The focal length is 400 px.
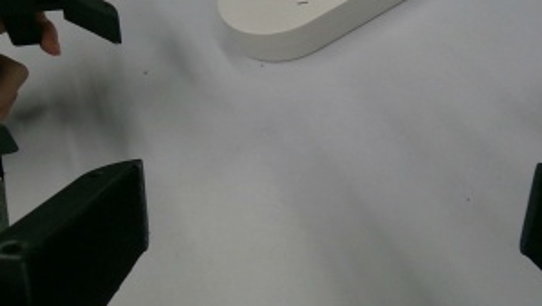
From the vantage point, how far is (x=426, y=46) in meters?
0.269

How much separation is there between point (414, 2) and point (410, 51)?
50 millimetres

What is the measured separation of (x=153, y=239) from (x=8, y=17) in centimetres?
17.0

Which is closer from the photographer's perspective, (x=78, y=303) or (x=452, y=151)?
(x=78, y=303)

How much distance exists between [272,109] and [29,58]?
10.54 inches

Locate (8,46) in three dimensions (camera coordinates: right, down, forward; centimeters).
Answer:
(-26.5, -10.8, 40.8)

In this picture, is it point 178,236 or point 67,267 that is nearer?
point 67,267

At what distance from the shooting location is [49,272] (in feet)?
0.210

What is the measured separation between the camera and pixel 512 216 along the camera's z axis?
198 mm

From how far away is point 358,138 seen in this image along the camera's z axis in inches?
9.76

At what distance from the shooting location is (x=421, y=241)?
0.205 meters

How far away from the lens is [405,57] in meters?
0.269

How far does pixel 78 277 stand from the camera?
0.071m

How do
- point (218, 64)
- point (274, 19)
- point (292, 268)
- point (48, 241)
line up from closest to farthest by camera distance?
point (48, 241)
point (292, 268)
point (274, 19)
point (218, 64)

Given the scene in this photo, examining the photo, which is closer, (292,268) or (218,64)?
(292,268)

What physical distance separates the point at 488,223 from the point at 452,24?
0.149m

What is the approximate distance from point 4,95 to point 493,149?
0.330 meters

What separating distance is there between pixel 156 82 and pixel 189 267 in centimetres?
16.0

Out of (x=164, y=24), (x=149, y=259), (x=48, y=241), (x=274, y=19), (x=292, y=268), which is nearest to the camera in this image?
(x=48, y=241)

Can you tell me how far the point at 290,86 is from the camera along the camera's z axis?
0.935 feet

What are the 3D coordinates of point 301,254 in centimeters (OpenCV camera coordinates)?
(1.8, 5.6, 22.1)

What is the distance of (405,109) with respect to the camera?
248 mm

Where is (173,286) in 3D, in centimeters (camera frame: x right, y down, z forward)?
(-5.6, 7.7, 23.3)
